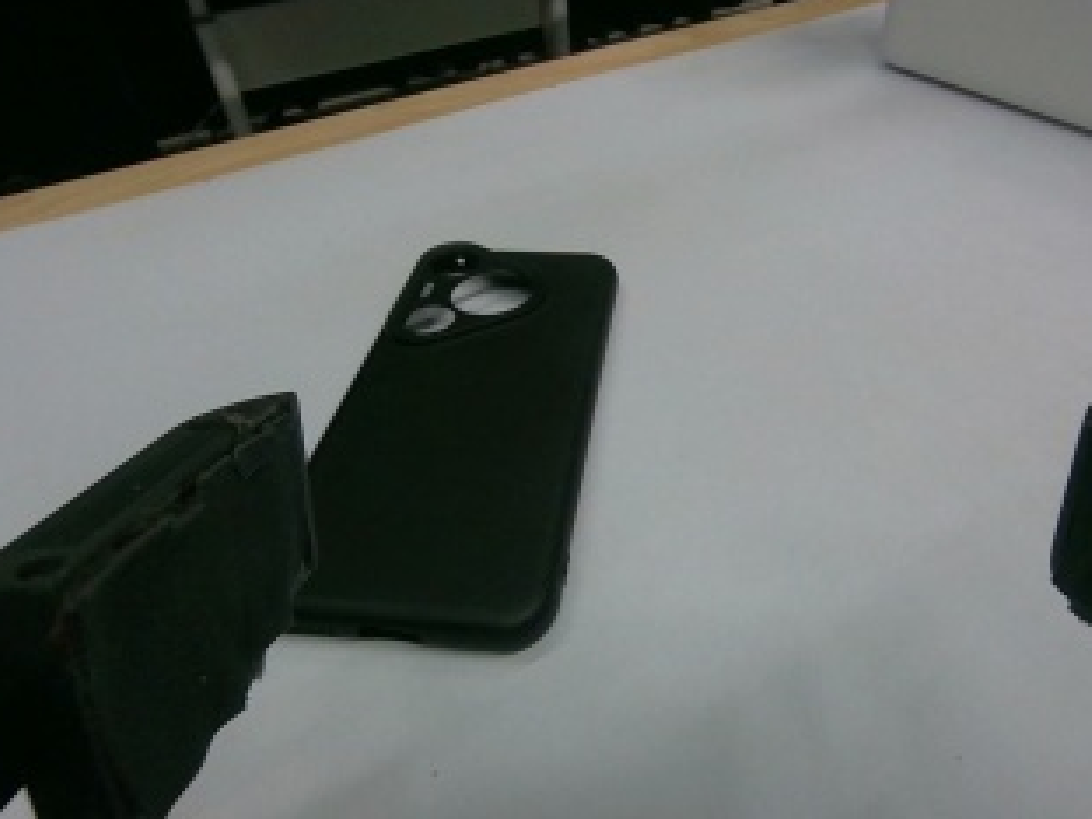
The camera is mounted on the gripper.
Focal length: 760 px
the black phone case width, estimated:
74 mm
